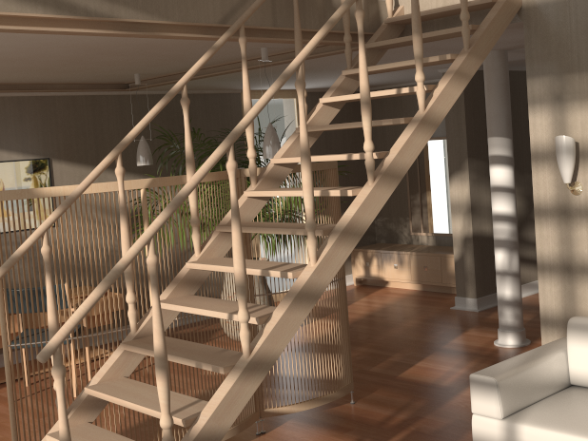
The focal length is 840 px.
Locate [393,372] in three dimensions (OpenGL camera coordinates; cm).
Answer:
(75, -115, -637)

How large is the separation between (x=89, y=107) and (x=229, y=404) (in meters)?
5.17

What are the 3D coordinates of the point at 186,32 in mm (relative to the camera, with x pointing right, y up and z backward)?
(-594, 1047, -4716)

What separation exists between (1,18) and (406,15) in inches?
97.9

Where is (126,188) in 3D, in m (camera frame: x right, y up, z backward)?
(-0.87, 0.17, -4.47)

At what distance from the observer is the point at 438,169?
9783 mm

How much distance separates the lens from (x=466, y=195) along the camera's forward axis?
8.21 m

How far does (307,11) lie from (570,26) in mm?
1593

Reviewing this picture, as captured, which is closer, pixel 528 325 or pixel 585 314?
pixel 585 314

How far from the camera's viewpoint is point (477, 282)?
827cm

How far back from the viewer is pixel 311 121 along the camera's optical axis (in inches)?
200

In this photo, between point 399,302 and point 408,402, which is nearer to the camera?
point 408,402

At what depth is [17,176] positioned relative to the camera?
25.1 feet

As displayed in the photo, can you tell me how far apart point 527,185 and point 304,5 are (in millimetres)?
4445

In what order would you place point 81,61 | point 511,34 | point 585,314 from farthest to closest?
1. point 81,61
2. point 511,34
3. point 585,314

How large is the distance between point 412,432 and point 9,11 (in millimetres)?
3205

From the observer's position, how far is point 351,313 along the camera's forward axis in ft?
28.4

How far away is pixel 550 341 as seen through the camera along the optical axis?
506cm

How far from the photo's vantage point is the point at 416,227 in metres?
10.1

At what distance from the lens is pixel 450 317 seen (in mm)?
8057

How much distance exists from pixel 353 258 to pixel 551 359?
19.5 ft

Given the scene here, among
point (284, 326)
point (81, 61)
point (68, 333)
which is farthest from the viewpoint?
point (81, 61)

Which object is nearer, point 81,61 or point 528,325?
point 81,61
